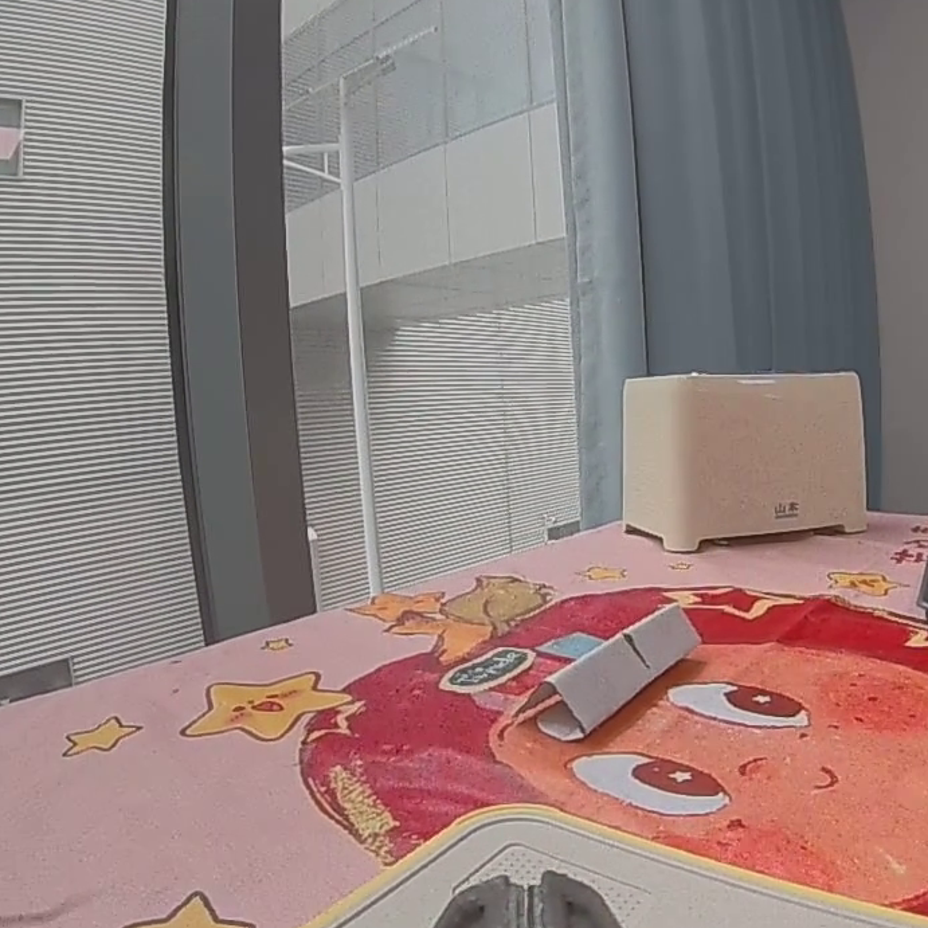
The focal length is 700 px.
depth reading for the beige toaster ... 24 inches
